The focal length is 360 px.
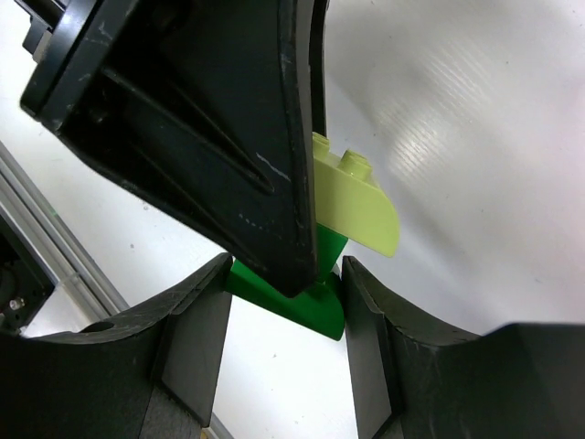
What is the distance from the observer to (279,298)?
12.8 centimetres

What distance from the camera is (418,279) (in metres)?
0.24

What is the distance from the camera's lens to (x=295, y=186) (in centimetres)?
9.4

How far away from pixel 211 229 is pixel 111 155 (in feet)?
0.10

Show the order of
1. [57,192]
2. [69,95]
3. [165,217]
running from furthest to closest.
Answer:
1. [57,192]
2. [165,217]
3. [69,95]

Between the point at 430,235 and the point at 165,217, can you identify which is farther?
the point at 165,217

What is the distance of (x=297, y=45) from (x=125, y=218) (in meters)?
0.28

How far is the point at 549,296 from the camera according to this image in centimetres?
21.8

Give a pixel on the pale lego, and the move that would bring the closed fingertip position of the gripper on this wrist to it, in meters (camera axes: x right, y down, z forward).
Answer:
(358,202), offset (0.024, -0.024, -0.035)

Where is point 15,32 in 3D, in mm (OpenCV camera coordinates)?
(-266, -172, 333)

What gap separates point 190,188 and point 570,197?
0.22 m

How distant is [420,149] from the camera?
232mm

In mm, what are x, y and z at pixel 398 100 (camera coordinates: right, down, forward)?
(63, -76, 233)

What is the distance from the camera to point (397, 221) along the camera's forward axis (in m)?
0.12

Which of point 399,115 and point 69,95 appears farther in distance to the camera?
point 399,115

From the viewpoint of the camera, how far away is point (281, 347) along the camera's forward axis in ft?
0.92

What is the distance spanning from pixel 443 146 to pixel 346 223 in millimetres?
142

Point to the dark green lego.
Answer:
[298,302]

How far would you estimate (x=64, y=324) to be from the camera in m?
0.35
